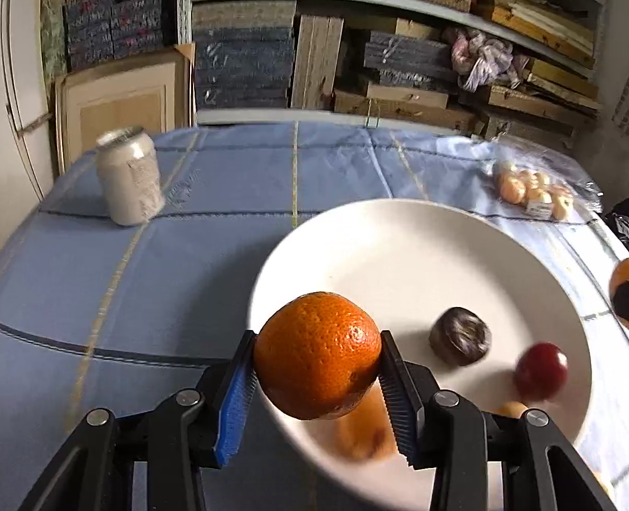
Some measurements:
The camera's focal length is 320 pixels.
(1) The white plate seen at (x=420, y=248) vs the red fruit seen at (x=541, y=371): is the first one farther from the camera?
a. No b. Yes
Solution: b. Yes
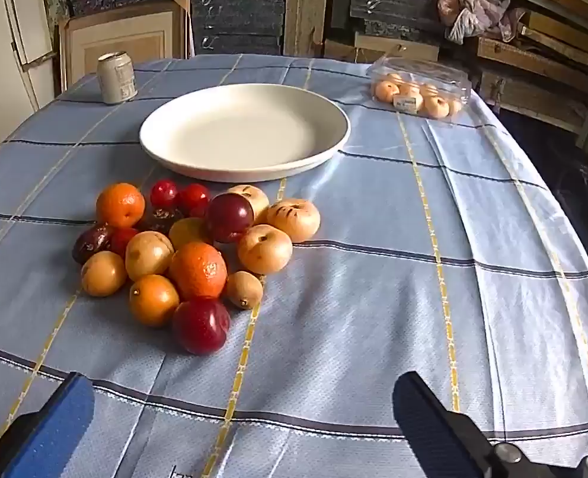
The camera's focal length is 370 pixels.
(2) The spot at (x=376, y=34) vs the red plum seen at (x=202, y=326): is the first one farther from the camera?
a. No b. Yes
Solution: b. Yes
